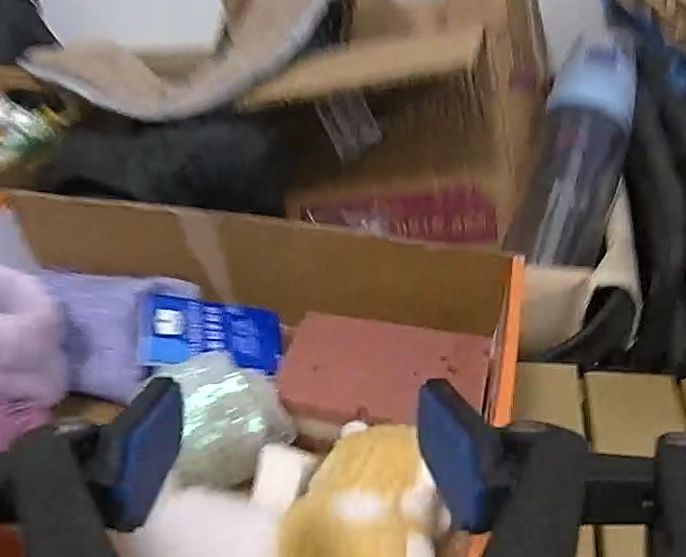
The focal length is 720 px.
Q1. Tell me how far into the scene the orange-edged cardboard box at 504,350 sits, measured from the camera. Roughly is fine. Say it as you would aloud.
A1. Eleven inches

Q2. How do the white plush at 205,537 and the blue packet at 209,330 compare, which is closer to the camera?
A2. The white plush

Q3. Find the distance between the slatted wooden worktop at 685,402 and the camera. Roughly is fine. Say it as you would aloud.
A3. Fourteen inches

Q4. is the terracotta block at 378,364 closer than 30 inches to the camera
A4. Yes

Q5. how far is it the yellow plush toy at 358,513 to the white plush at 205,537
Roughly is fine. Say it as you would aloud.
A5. Two inches

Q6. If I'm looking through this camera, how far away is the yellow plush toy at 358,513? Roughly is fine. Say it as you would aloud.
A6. Ten inches

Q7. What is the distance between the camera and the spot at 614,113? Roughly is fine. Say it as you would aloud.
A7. Nineteen inches

